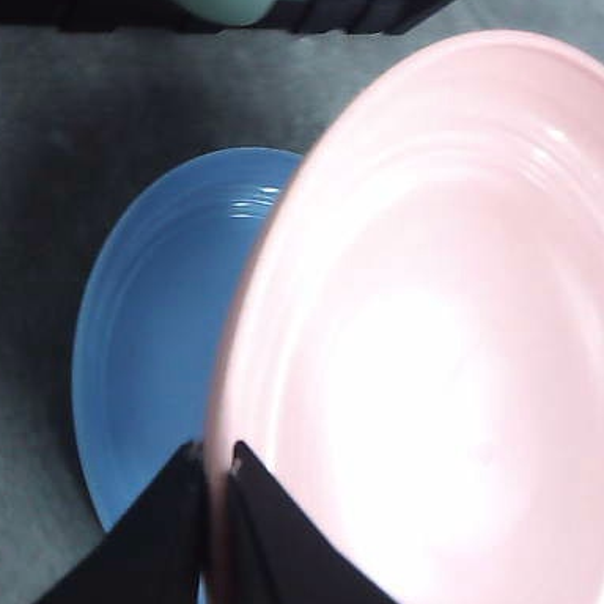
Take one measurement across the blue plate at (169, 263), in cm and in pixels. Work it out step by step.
Actual size ~ 14.2 cm
Opposite edges: (93, 503), (218, 152)
Size in pixels = sqrt((218 - 93)**2 + (503 - 152)**2) = 373 px
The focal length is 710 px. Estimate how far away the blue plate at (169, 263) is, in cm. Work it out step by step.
Depth = focal length * actual size / size in pixels = 710 * 14.2 / 373 = 27.0 cm
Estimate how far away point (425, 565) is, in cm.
16.7
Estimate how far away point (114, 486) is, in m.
0.244
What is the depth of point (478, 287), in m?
0.187
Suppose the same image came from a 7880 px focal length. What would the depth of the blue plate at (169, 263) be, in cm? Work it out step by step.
Depth = focal length * actual size / size in pixels = 7880 * 14.2 / 373 = 300.0 cm
